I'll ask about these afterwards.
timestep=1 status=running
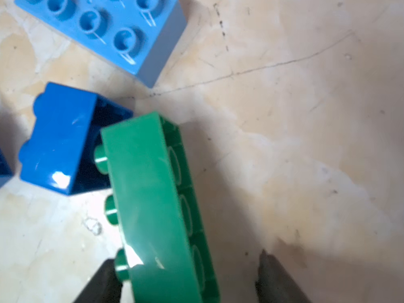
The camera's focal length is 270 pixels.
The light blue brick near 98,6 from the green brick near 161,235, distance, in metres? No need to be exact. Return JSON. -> {"result_m": 0.08}
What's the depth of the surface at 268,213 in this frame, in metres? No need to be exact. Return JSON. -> {"result_m": 0.11}
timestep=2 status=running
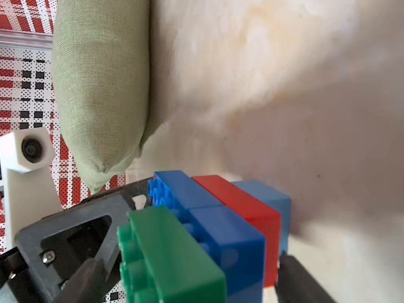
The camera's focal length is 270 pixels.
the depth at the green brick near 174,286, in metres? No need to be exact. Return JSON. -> {"result_m": 0.07}
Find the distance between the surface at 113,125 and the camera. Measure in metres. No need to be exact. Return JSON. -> {"result_m": 0.31}
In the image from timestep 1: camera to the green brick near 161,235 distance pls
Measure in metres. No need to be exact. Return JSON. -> {"result_m": 0.08}
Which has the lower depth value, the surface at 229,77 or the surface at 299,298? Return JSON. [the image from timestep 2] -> {"result": "surface at 299,298"}
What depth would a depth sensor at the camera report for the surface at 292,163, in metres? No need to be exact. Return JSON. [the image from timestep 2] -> {"result_m": 0.15}
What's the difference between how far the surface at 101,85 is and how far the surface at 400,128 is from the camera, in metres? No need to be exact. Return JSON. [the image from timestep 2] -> {"result_m": 0.22}
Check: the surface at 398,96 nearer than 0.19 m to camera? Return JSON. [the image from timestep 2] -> {"result": true}
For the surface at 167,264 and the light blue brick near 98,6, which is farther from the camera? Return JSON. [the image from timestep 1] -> {"result": "light blue brick near 98,6"}
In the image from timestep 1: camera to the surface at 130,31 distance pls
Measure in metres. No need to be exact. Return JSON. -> {"result_m": 0.10}
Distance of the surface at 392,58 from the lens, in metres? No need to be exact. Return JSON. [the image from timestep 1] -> {"result_m": 0.11}
